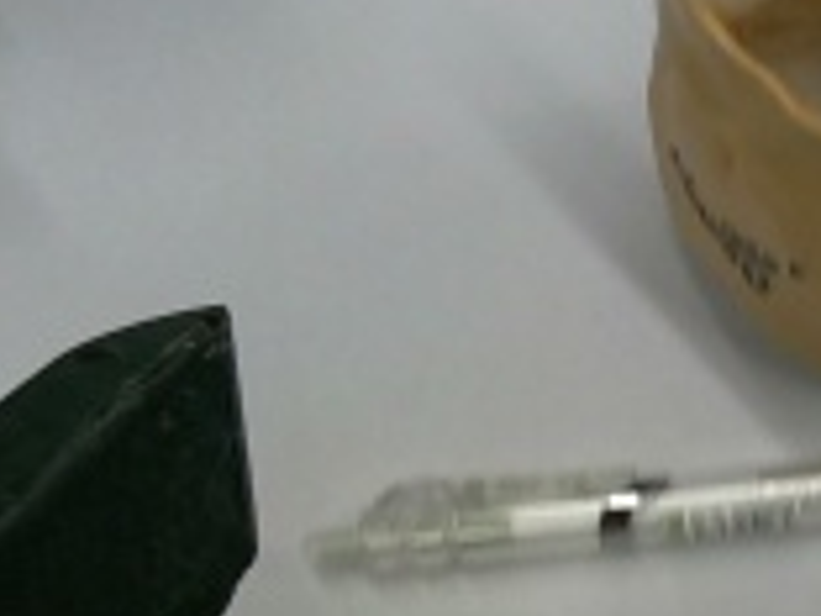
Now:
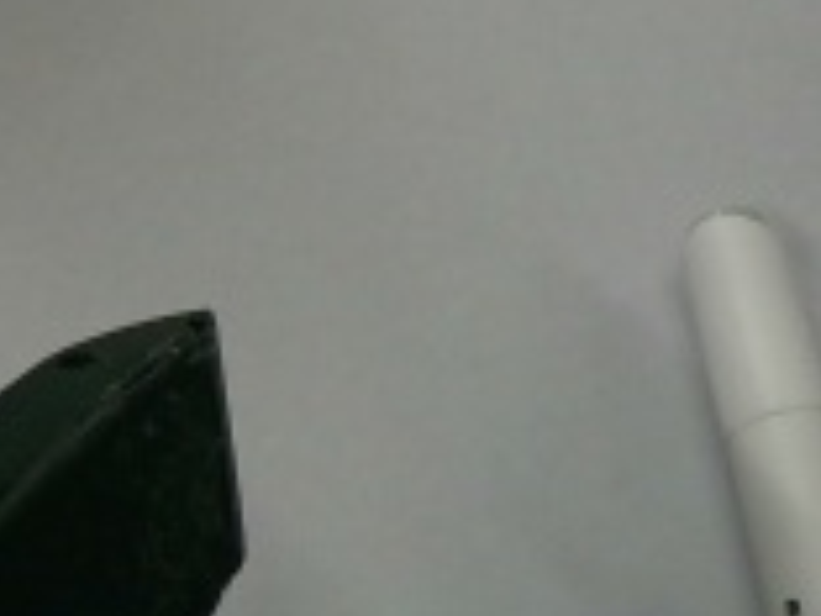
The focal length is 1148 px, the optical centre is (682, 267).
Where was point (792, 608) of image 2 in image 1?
out of view
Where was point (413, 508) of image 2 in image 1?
out of view
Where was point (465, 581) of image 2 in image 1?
out of view
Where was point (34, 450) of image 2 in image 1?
on the gripper
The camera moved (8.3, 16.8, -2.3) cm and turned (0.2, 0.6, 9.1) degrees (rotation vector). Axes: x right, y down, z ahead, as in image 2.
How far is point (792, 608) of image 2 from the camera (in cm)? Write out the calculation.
Match in image 1: out of view, so can't triangulate
Depth by eye ≈ 11.1 cm
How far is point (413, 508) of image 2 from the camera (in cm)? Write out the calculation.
Match in image 1: out of view, so can't triangulate
Depth by eye ≈ 13.4 cm
